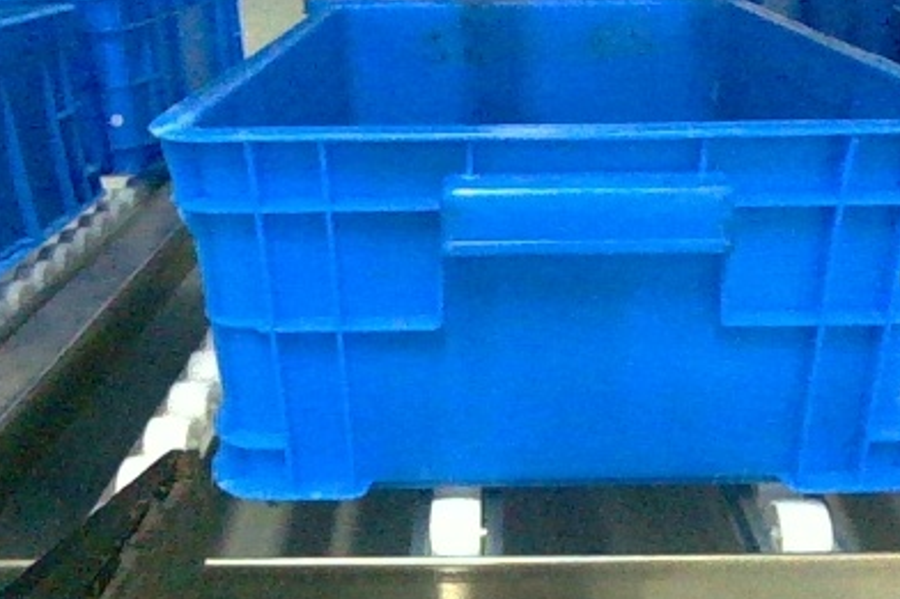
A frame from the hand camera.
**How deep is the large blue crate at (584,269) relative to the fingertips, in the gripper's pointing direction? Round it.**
23 cm in the pointing direction.

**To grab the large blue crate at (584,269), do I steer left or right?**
right

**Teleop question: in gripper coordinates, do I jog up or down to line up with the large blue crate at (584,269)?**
It's down in the gripper's frame.

